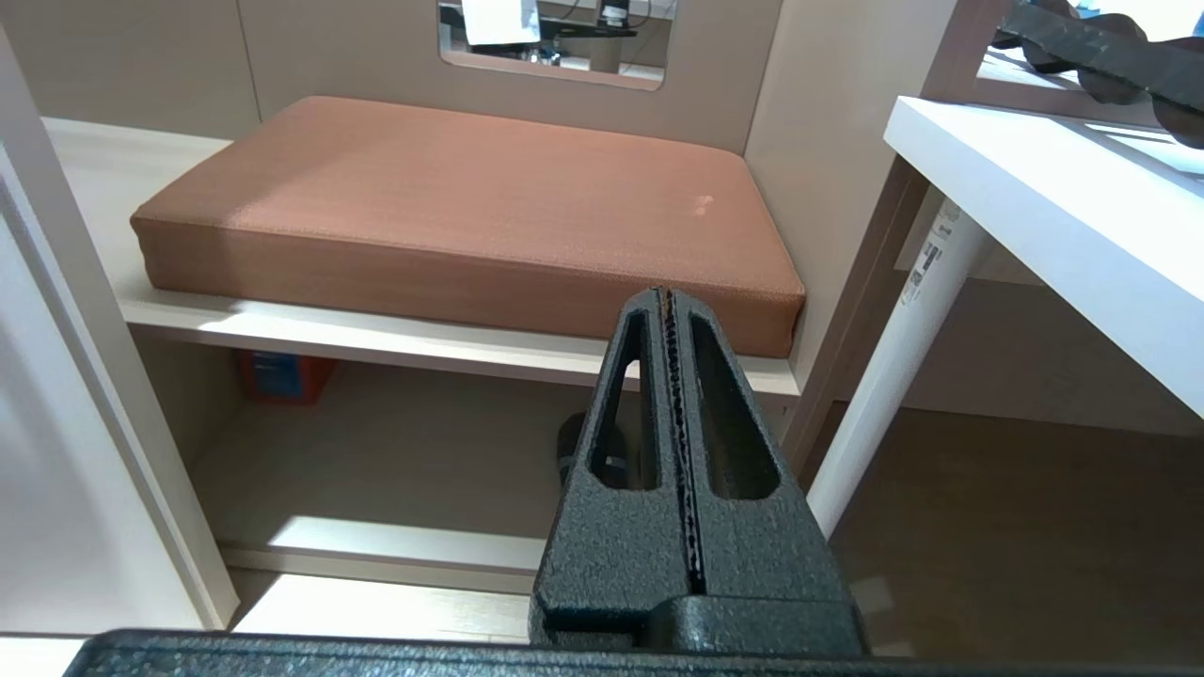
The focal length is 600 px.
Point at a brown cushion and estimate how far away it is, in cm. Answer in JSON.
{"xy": [452, 196], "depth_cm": 67.3}
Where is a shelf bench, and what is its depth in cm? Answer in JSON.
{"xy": [377, 343], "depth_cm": 59.8}
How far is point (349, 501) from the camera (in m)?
0.846
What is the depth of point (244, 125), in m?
0.932
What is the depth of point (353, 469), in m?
0.885
